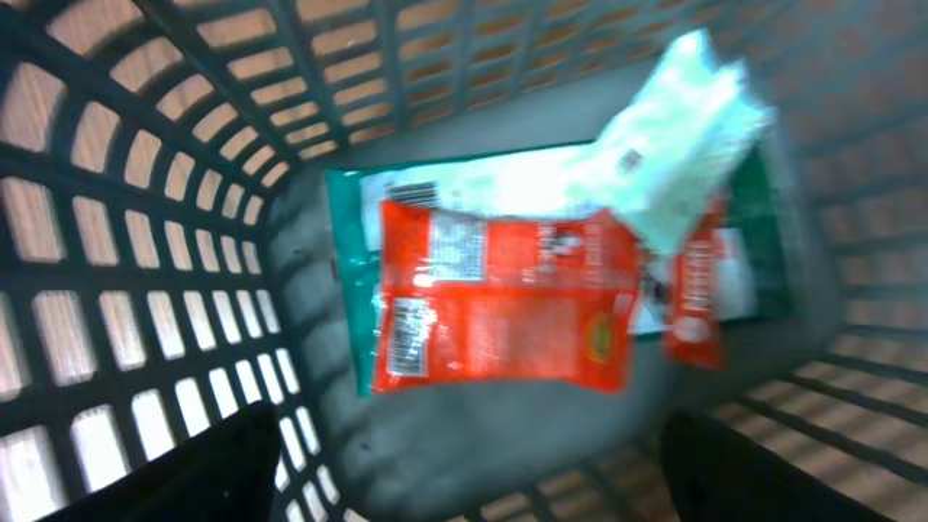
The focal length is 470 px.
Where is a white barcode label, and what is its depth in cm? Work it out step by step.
Location: (411, 309)
Endpoints: (406, 376), (412, 300)
Span in the image = √((412 - 406)² + (376 - 300)²) = 76 px
Physical span ≈ 4.3 cm
Depth = focal length × physical span / span in the image = 470 × 4.3 / 76 = 26.6 cm
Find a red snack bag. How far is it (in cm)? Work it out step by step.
Location: (511, 290)
Endpoints: (383, 297), (630, 308)
Span in the image = √((630 - 383)² + (308 - 297)²) = 247 px
Physical span ≈ 15.0 cm
Depth = focal length × physical span / span in the image = 470 × 15.0 / 247 = 28.5 cm
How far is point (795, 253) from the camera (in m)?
0.321
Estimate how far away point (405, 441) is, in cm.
28.9
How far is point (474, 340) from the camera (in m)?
0.261
